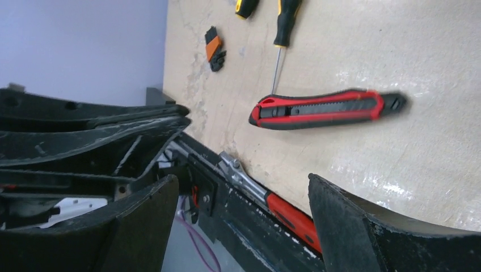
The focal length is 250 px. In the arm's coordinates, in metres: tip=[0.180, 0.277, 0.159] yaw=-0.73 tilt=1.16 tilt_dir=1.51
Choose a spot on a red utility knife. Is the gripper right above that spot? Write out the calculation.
Red utility knife: pixel (351, 106)
Where the gripper would land: (367, 166)
Offset right in the image ~ -0.005 m
Offset up in the image ~ 0.056 m
Image right, in the arm's axes = (cos(yaw), sin(yaw)) = (cos(-0.73), sin(-0.73)) = (0.745, -0.667)
Image up, in the arm's axes = (-sin(yaw), cos(yaw)) = (0.667, 0.745)
Move = offset right * image right + offset up * image up = -0.005 * (0.745, -0.667) + 0.056 * (0.667, 0.745) = (0.034, 0.045) m
Goal = tip + move = (0.180, 0.277) + (0.034, 0.045) = (0.214, 0.322) m
Distance to move = sqrt(0.034**2 + 0.045**2) = 0.056 m
Lined up (within 0.02 m)? 0.056 >= 0.02, so no
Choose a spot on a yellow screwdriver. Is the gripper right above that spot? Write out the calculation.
Yellow screwdriver: pixel (286, 14)
Where the gripper would land: (367, 166)
Offset right in the image ~ -0.079 m
Offset up in the image ~ 0.167 m
Image right, in the arm's axes = (cos(yaw), sin(yaw)) = (cos(-0.73), sin(-0.73)) = (0.745, -0.667)
Image up, in the arm's axes = (-sin(yaw), cos(yaw)) = (0.667, 0.745)
Move = offset right * image right + offset up * image up = -0.079 * (0.745, -0.667) + 0.167 * (0.667, 0.745) = (0.053, 0.177) m
Goal = tip + move = (0.180, 0.277) + (0.053, 0.177) = (0.233, 0.454) m
Distance to move = sqrt(0.053**2 + 0.177**2) = 0.185 m
Lined up (within 0.02 m)? 0.185 >= 0.02, so no
